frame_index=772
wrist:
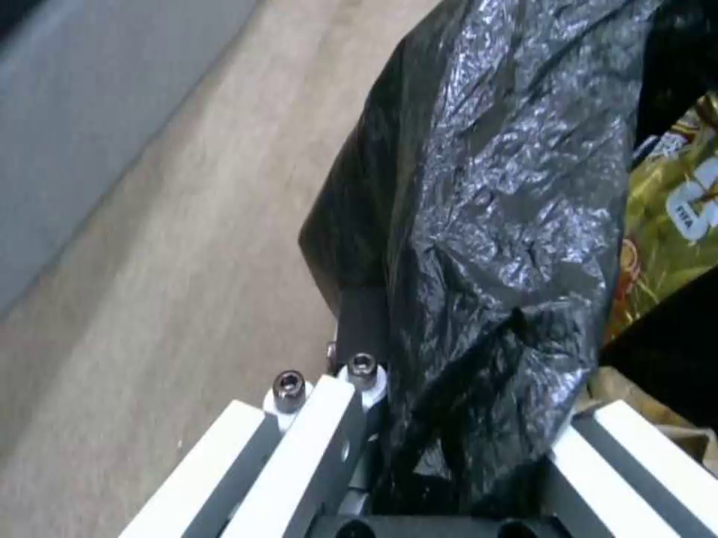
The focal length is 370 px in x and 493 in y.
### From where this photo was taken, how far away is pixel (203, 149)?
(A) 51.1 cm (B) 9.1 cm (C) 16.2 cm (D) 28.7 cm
A

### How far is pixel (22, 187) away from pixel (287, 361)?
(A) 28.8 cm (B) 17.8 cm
A

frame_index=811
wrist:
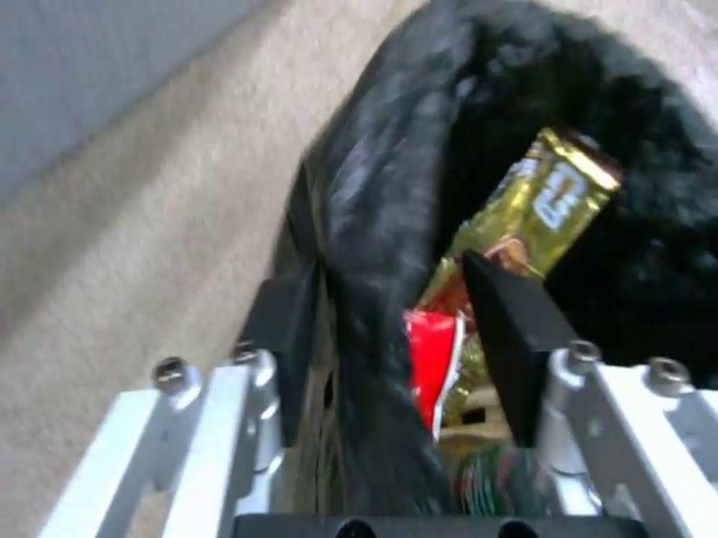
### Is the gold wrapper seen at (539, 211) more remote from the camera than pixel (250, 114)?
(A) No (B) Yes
A

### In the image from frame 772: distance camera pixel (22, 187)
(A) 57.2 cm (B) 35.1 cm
B

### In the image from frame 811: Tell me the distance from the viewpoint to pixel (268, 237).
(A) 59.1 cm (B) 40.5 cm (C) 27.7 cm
B

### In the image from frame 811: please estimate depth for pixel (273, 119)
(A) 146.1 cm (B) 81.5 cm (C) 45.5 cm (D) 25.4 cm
C

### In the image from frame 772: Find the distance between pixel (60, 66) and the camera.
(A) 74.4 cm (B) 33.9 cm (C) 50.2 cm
B

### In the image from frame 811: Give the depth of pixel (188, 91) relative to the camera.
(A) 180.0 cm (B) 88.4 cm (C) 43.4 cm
C

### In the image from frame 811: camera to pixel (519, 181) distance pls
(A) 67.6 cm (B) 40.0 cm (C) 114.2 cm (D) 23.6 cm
D

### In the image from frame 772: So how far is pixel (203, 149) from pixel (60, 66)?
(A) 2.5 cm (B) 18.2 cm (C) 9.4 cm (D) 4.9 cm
B

